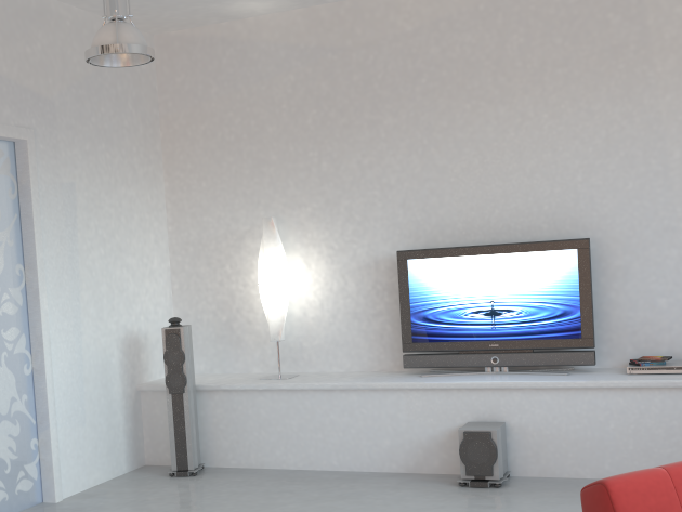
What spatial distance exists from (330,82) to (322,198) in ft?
2.92

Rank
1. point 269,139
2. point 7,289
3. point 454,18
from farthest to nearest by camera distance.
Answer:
point 269,139 > point 454,18 > point 7,289

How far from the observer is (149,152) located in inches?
310

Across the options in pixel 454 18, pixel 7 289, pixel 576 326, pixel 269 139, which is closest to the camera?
pixel 7 289

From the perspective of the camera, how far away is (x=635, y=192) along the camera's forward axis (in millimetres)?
6762

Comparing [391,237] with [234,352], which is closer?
[391,237]

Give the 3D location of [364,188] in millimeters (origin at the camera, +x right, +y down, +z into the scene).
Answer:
(175, -513, 7441)

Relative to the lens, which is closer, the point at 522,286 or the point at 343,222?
the point at 522,286

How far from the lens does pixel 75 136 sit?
22.7 feet

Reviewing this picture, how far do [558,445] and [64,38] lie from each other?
445 cm

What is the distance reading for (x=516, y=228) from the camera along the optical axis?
704 cm

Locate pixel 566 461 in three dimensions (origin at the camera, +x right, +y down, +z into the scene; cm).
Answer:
(148, 136, 636)

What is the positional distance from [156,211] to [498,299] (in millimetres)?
2919

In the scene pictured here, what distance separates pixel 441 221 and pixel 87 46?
294 centimetres

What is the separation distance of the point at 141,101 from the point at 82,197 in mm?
1215

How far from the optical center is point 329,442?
6938mm

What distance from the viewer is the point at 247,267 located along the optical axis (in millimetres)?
7802

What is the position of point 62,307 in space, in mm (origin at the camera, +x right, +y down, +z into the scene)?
(-1957, 363, 6630)

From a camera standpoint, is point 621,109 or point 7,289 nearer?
point 7,289

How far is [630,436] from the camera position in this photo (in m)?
6.22

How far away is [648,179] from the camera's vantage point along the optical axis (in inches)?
265

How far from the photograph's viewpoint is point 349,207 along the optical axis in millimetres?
7486

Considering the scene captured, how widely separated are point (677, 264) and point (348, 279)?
238 centimetres
